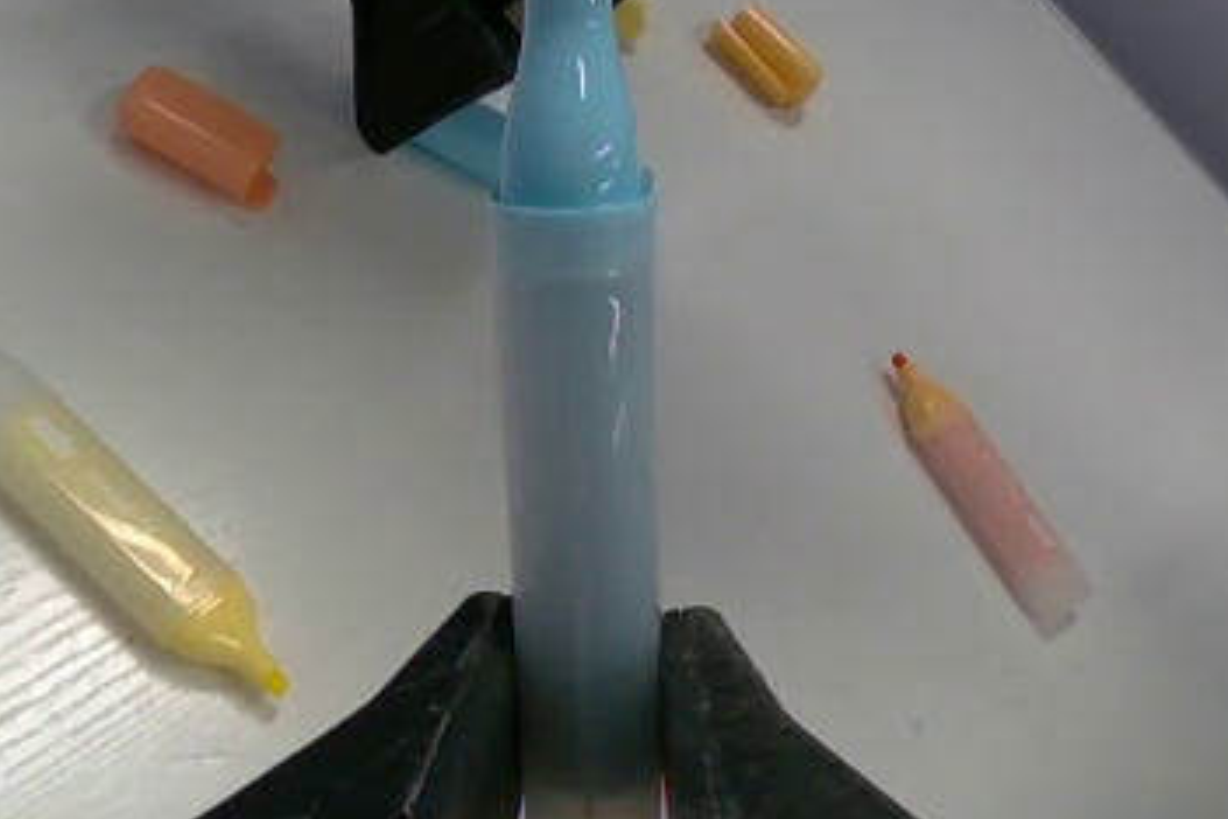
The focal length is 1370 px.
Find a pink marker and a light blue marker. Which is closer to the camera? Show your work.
Pink marker: at (974, 477), depth ≈ 45.3 cm
Light blue marker: at (572, 194), depth ≈ 11.1 cm
Compare the depths: 11.1 < 45.3
Closer: light blue marker
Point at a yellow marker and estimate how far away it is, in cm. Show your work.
Location: (134, 547)
Edge pixels: (79, 565), (152, 490)
Apparent span = √((152 − 79)² + (565 − 490)²) = 105 px
Physical span ≈ 2.2 cm
Distance = focal length × physical span ÷ apparent span = 1370 × 2.2 ÷ 105 = 28.7 cm
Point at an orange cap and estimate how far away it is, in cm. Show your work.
Location: (173, 117)
Edge pixels: (128, 91), (270, 174)
Apparent span = √((270 − 128)² + (174 − 91)²) = 164 px
Physical span ≈ 4.2 cm
Distance = focal length × physical span ÷ apparent span = 1370 × 4.2 ÷ 164 = 35.1 cm
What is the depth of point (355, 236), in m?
0.392
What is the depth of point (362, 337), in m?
0.374
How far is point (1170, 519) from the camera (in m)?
0.510
